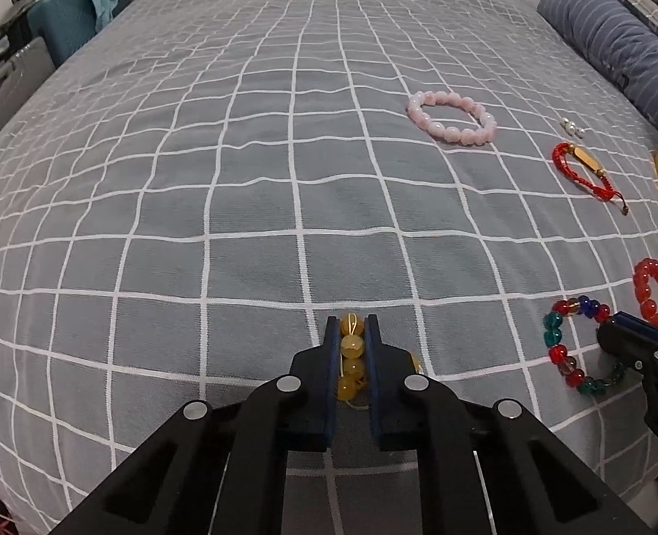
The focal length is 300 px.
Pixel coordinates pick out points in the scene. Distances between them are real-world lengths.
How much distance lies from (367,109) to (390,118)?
2.0cm

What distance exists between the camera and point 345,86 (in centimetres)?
22.0

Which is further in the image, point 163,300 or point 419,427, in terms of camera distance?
point 163,300

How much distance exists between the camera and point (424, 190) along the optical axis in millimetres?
163

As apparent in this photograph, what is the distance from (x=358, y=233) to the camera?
14.8cm

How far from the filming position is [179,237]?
0.15 metres

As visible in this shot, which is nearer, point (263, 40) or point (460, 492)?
point (460, 492)

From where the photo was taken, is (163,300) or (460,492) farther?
(163,300)

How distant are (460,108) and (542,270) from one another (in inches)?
6.12

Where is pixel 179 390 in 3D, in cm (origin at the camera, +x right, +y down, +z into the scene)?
(-6.4, 5.2, 10.9)

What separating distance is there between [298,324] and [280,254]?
0.118ft

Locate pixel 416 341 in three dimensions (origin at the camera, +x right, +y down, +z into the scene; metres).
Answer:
(0.038, 0.033, 0.124)

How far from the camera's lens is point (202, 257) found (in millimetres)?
142

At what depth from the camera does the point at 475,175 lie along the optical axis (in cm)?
17.2

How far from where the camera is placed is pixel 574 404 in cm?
10.4

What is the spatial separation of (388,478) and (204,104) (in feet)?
0.91

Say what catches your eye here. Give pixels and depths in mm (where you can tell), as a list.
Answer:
- yellow beads (351, 352): 104 mm
- bed (255, 209): 155 mm
- striped pillow (612, 52)

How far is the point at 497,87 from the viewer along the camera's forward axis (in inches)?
9.89
